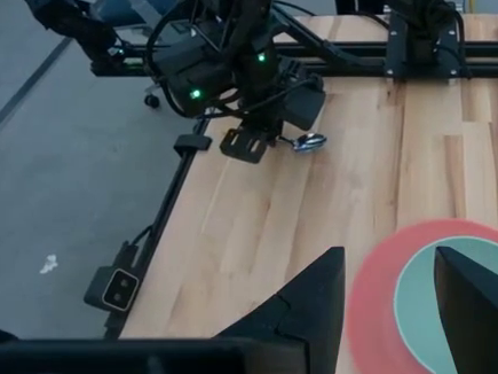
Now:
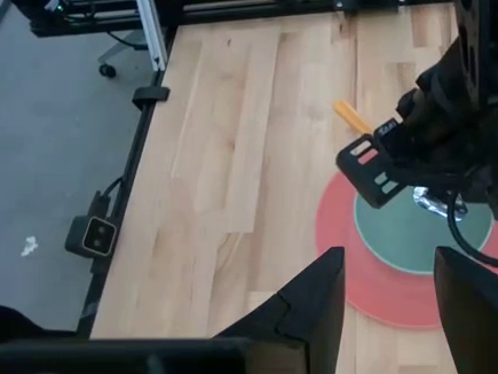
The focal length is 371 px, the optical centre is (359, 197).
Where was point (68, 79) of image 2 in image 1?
[114, 106]
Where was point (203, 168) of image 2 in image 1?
[235, 225]
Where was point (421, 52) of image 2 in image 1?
[470, 126]
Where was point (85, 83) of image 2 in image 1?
[129, 110]
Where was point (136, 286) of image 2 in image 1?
hidden
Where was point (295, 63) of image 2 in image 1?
[340, 125]
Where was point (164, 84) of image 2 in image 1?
[206, 133]
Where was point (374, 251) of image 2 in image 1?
[413, 350]
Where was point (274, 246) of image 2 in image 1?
hidden
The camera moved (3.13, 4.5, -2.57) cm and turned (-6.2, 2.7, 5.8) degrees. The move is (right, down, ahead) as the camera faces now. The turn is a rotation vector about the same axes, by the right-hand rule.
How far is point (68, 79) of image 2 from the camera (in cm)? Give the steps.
Same point in image 1: (114, 106)
Lens distortion: small
Without the rotation = (114, 106) rotated by (6.2, -2.7, -5.8) degrees = (69, 86)
Shift in y = 86 - 79 = 7 px, too small to triangulate
Depth ≈ 176.9 cm
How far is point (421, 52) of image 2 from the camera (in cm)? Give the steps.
Same point in image 1: (470, 126)
Lens distortion: small
Without the rotation = (470, 126) rotated by (6.2, -2.7, -5.8) degrees = (444, 74)
Shift in x = 444 - 421 = 23 px
Pixels from centre = 444 - 359 = 85 px
Depth = (focal length * move right - pixels from centre * move ahead) / shift = (371 * 3.13 - 85 * (-2.57)) / 23 = (1161.23 - (-218.45)) / 23 = 1379.68 / 23 = 60.0 cm
